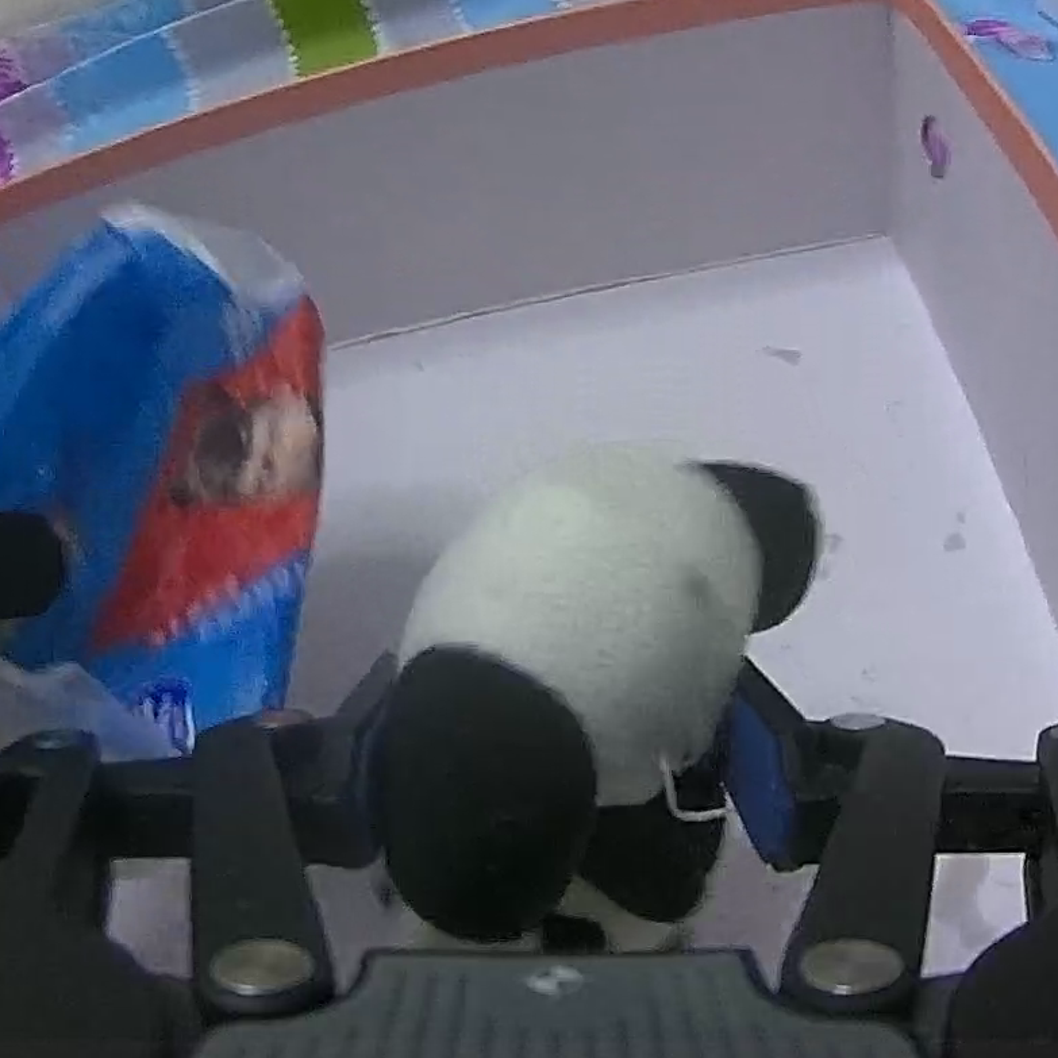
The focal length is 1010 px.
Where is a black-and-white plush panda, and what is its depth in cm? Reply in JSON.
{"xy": [577, 642], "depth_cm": 11.4}
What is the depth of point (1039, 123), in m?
0.370
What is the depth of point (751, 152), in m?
0.320
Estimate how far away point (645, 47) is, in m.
0.289
